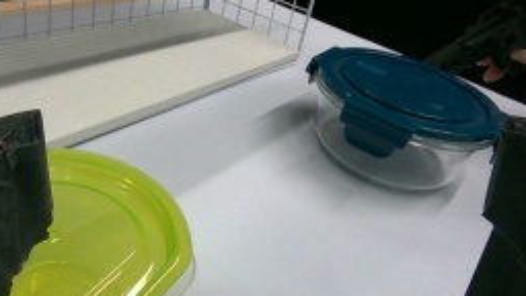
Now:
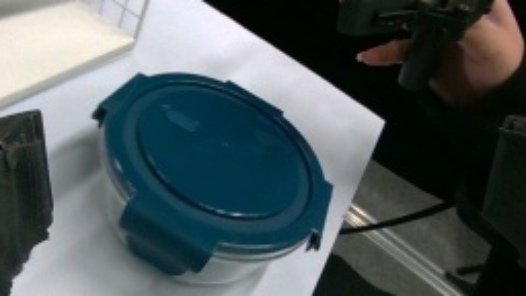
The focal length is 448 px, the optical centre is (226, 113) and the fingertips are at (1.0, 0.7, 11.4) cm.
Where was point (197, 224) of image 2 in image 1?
[398, 116]
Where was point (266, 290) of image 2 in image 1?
[462, 200]
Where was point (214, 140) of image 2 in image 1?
[401, 80]
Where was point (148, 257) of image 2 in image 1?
[361, 144]
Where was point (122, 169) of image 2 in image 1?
[338, 86]
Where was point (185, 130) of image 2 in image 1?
[378, 74]
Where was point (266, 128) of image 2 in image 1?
[439, 78]
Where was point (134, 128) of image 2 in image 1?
[340, 71]
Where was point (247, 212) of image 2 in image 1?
[437, 116]
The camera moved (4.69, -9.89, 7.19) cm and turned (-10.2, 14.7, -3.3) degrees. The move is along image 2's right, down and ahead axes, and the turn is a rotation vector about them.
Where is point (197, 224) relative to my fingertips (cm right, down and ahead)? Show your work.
Match in image 1: (398, 116)
Lens distortion: small
Corrected for the turn = (398, 116) rotated by (10.2, -14.7, 3.3) degrees = (278, 44)
Parallax in y = 44 - 224 = -180 px
Pixels from centre = 44 - 113 = -69 px
Depth = (focal length × move down - pixels from centre × move ahead) / parallax = (448 × (-9.89) - (-69) × 7.19) / (-180) = (-4430.72 - (-496.11)) / (-180) = -3934.61 / (-180) = 21.9 cm
Right of the camera = (x - centre x) × depth / focal length = (197 - 226) × 21.9 / 448 = -1.4 cm
Down from the camera = (y - centre y) × depth / focal length = (224 - 113) × 21.9 / 448 = 5.4 cm
Offset = (right, down, depth) - fingertips = (-1.4, 5.4, 21.9) - (1.0, 0.7, 11.4) = (-2.4, 4.7, 10.5) cm
Between the fingers? no
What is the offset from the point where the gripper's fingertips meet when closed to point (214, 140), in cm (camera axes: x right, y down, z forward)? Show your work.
Match in image 1: (401, 80)
Lens distortion: small
Corrected for the turn = (401, 80) rotated by (10.2, -14.7, 3.3) degrees = (285, 9)
Parallax in y = 9 - 140 = -131 px
Pixels from centre = 9 - 113 = -104 px
Depth = (focal length × move down - pixels from centre × move ahead) / parallax = (448 × (-9.89) - (-104) × 7.19) / (-131) = (-4430.72 - (-747.76)) / (-131) = -3682.96 / (-131) = 28.1 cm
Right of the camera = (x - centre x) × depth / focal length = (214 - 226) × 28.1 / 448 = -0.8 cm
Down from the camera = (y - centre y) × depth / focal length = (140 - 113) × 28.1 / 448 = 1.7 cm
Offset = (right, down, depth) - fingertips = (-0.8, 1.7, 28.1) - (1.0, 0.7, 11.4) = (-1.8, 1.0, 16.7) cm
Between the fingers? no
